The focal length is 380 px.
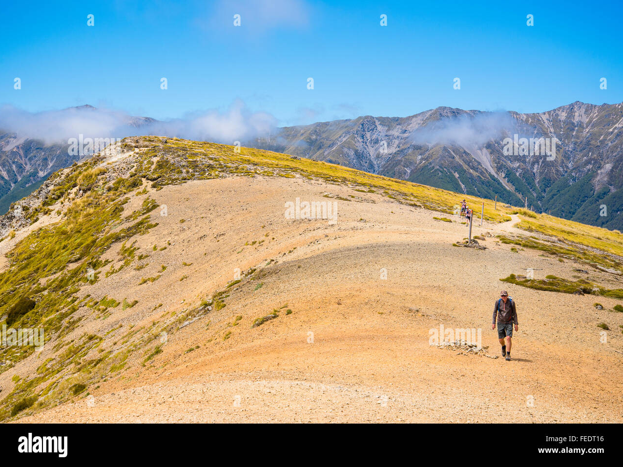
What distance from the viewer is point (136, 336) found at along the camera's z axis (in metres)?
28.3

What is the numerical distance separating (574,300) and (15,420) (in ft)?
111

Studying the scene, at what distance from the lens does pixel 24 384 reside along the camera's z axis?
28.2 meters

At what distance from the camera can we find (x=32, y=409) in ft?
74.2

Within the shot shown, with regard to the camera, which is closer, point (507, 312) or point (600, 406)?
point (600, 406)

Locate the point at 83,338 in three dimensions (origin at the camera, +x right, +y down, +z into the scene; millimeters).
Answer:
(-19119, 8789, 32161)

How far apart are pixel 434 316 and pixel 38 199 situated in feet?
271

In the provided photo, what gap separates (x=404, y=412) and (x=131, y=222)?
51.5 meters

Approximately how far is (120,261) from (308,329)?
32.6 m

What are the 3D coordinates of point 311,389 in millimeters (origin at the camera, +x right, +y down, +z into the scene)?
(-11, 5935, 14602)

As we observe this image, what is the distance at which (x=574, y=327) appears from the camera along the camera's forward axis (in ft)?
72.0

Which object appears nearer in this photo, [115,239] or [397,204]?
[115,239]

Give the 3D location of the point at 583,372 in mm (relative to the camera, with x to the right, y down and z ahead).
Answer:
(11848, 6058, 16751)

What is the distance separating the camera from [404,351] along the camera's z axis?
18.3 m

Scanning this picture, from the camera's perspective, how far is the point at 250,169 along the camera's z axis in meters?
76.5

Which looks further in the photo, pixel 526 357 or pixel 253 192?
pixel 253 192

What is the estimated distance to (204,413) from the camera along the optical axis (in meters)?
12.9

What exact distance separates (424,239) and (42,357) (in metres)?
34.3

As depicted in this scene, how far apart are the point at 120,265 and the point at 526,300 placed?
40.6 m

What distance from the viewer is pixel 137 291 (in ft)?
121

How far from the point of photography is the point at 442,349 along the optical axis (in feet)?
60.8
